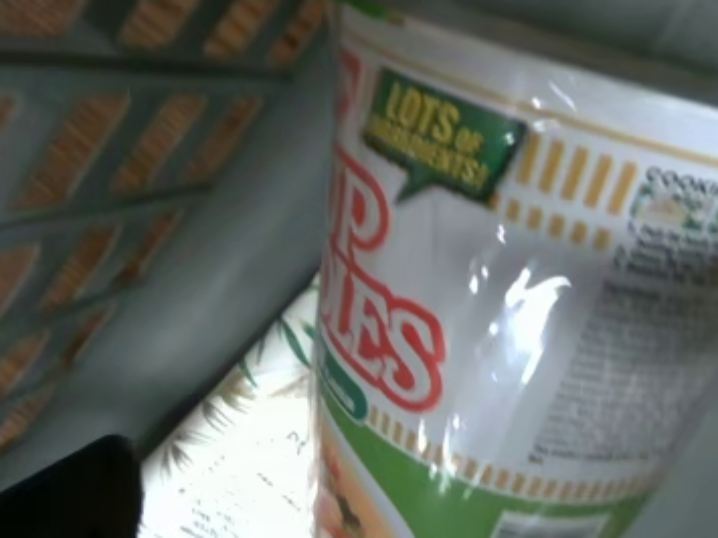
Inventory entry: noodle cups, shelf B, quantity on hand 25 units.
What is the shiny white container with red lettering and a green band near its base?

It is a cup of instant noodles.

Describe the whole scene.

A plastic-wrapped cup of noodles with white, red, green and gold packaging fills the right side of the view. To its left is a grey wall with rows of slanted openings showing something brown behind it. A white item printed with leaves and small text lies below, and a dark shape pokes in at the lower left corner.

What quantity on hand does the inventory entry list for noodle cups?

The entry lists 25 units on hand.

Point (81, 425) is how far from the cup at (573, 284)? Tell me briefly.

The distance is about 19 centimeters.

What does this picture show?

A close-up of a wrapped instant noodle cup inside a grey container with slotted sides, next to a white item with a leafy print.

